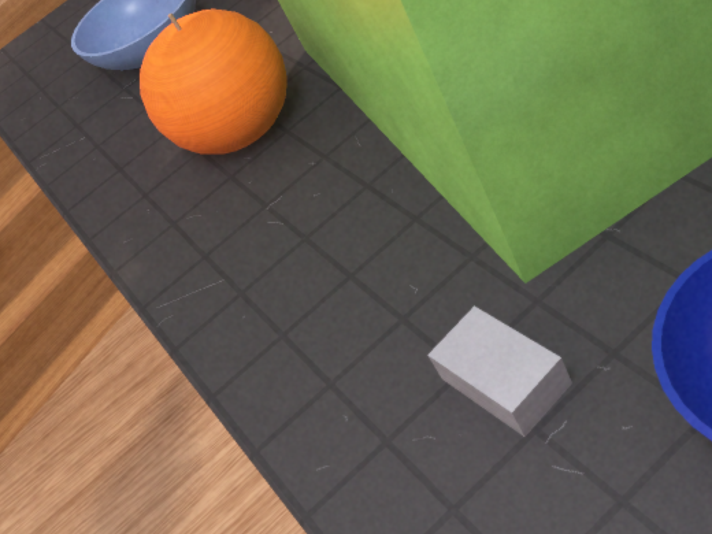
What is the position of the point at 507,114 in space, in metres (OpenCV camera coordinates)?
(0.055, -0.055, 0.331)

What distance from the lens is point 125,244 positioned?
0.520m

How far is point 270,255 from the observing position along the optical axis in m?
0.464

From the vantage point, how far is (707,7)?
34.1cm

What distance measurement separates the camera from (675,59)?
35.0 cm

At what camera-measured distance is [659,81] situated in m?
0.353

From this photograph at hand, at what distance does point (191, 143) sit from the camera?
1.654 ft

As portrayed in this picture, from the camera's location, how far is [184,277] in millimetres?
480

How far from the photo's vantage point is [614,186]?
0.376 meters

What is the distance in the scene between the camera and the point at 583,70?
0.334 m

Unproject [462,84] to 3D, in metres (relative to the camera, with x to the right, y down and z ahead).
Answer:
(0.037, -0.063, 0.316)

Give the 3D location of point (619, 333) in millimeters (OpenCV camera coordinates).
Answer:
(101, 25, 353)
